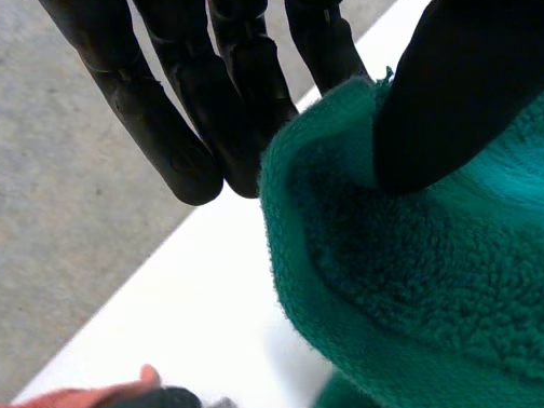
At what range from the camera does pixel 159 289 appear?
46.9cm

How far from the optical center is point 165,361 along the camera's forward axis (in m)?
0.364

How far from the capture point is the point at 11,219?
47.9cm

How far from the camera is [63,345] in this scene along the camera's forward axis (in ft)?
1.728

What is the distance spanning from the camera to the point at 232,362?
30.5 centimetres

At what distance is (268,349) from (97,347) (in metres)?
0.262

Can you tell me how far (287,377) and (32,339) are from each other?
389 mm

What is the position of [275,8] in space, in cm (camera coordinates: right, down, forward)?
(0.6, -26.2, 56.5)

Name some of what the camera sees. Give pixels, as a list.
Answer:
- towel [472,298]

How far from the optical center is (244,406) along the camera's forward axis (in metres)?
0.263

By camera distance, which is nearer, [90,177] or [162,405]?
[162,405]

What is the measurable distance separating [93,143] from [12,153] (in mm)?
80

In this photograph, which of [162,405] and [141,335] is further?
[141,335]

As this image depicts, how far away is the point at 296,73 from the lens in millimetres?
602

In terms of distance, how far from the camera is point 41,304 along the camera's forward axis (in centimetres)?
51.0

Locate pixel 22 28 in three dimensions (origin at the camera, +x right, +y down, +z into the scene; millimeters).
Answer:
(-255, -180, 446)

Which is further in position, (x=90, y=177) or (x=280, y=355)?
(x=90, y=177)

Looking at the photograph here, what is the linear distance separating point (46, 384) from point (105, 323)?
8.8cm
